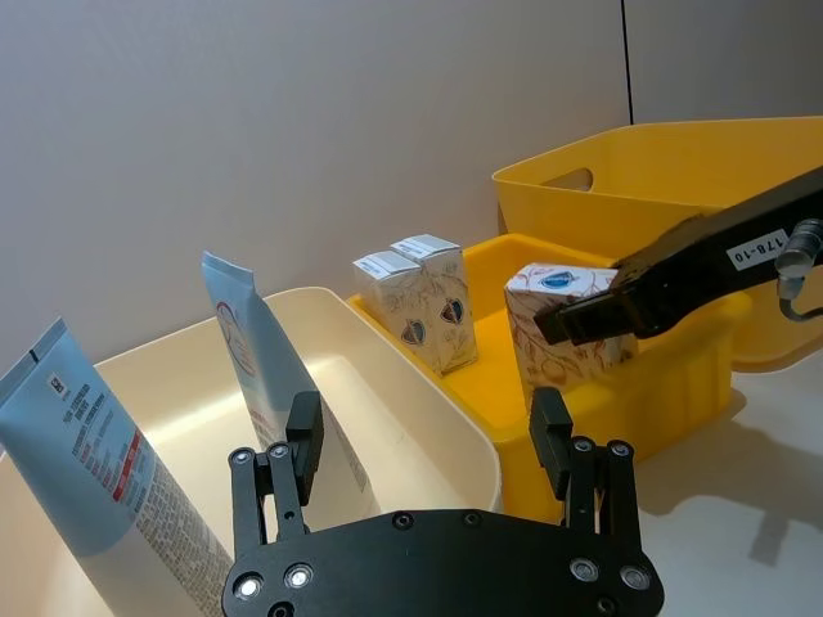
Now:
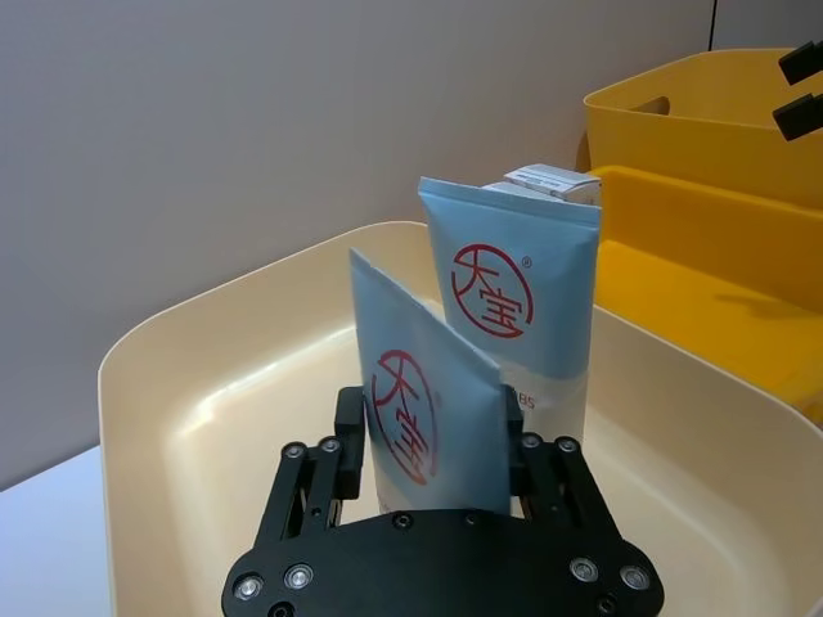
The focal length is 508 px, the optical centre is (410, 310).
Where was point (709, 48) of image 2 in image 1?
[631, 122]
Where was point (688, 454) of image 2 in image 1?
[470, 494]
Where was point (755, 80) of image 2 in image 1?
[668, 149]
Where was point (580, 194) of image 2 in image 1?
[441, 261]
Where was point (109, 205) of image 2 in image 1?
[52, 277]
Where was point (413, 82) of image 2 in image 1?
[318, 170]
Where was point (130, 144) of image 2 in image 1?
[69, 230]
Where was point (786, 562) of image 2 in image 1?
hidden
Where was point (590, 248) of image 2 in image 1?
[257, 304]
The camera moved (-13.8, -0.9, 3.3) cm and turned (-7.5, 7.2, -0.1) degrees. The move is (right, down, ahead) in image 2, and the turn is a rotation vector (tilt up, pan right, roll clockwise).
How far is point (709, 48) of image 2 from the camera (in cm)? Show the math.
In image 1: (631, 122)
Lens distortion: small
Corrected for the turn = (631, 122) rotated by (7.5, -7.2, 0.1) degrees = (569, 53)
Disparity in x = 569 - 709 = -140 px
Pixels from centre = 569 - 410 = 159 px
Depth = (focal length × move right - pixels from centre × move ahead) / disparity = (508 × (-13.8) - 159 × 3.3) / (-140) = (-7010.4 - 524.7) / (-140) = -7535.1 / (-140) = 53.8 cm
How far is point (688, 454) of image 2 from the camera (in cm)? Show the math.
In image 1: (470, 494)
Lens distortion: small
Corrected for the turn = (470, 494) rotated by (7.5, -7.2, 0.1) degrees = (405, 421)
Disparity in x = 405 - 688 = -283 px
Pixels from centre = 405 - 410 = -5 px
Depth = (focal length × move right - pixels from centre × move ahead) / disparity = (508 × (-13.8) - (-5) × 3.3) / (-283) = (-7010.4 - (-16.5)) / (-283) = -6993.9 / (-283) = 24.7 cm
